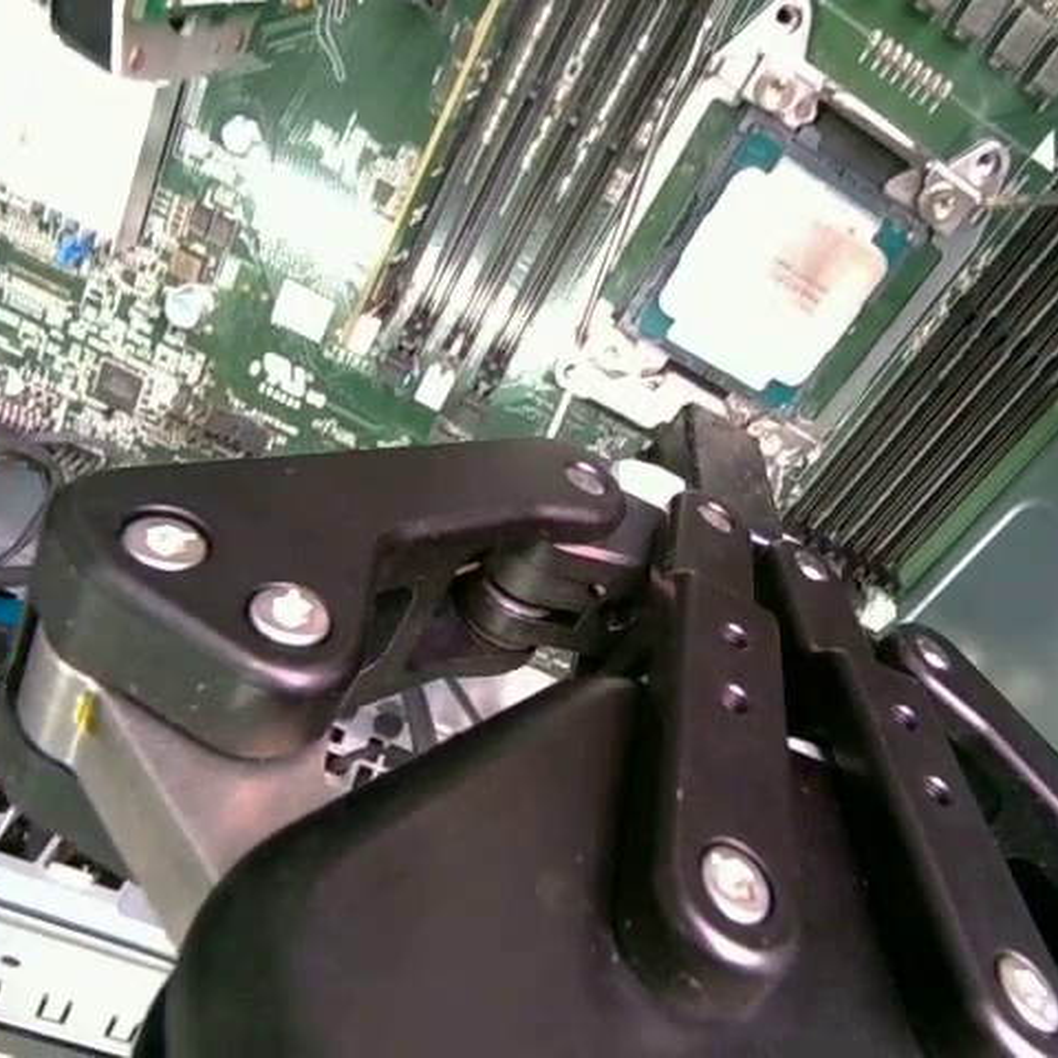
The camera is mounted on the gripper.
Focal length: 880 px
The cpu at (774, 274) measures 43 millimetres across.
